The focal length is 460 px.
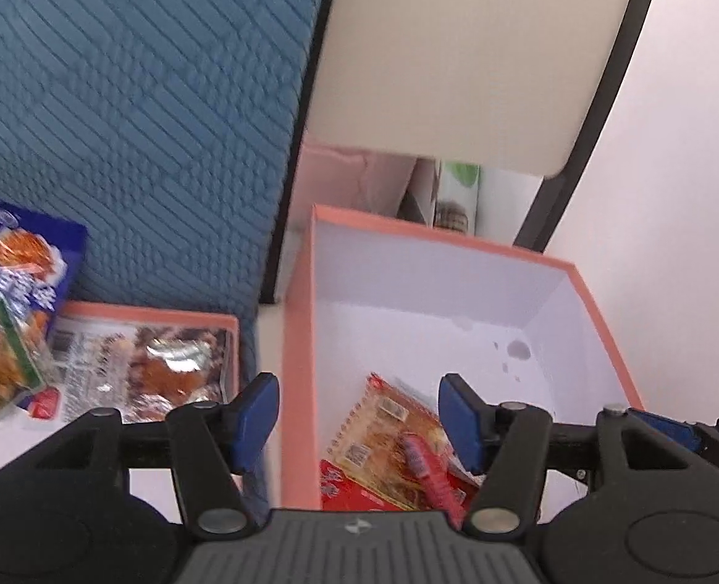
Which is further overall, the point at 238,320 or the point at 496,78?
the point at 238,320

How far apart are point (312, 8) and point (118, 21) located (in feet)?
0.438

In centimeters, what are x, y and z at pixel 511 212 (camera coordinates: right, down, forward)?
(30.0, -15.7, 87.9)

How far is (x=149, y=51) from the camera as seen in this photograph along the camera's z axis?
0.265 metres

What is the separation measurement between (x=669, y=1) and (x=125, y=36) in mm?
689

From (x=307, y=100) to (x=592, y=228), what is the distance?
20.93 inches

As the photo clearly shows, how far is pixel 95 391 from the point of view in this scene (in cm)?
35.1

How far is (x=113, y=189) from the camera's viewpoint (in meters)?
0.333

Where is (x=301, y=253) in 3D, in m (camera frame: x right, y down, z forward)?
(-0.051, -0.034, 0.408)

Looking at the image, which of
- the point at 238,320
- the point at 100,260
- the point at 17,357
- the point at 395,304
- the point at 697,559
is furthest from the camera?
the point at 395,304

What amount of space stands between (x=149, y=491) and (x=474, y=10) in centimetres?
47.4

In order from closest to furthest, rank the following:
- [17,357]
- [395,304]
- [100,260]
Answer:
1. [17,357]
2. [100,260]
3. [395,304]

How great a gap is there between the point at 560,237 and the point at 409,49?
0.518 meters

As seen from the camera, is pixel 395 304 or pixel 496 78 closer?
pixel 496 78

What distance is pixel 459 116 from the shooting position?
40.8cm

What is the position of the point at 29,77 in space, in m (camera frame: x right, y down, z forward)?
(-0.240, -0.153, 0.247)

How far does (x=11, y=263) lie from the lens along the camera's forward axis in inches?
13.27

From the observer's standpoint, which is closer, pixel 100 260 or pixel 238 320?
pixel 100 260

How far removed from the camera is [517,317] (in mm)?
533

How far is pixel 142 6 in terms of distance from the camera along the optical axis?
9.51 inches

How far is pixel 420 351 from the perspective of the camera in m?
0.480

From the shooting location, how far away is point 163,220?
36.0cm

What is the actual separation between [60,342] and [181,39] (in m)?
0.290
